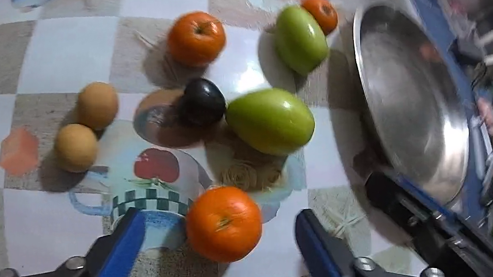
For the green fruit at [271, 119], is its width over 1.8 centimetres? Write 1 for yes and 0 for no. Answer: 1
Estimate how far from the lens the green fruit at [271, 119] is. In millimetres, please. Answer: Roughly 139 millimetres
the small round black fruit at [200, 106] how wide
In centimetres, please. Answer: Roughly 2.6 centimetres
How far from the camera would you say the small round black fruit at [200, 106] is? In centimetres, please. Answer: Roughly 14.2 centimetres
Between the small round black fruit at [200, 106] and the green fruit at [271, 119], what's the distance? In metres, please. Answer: Roughly 0.039 metres
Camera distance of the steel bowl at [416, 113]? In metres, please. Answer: Roughly 0.232 metres
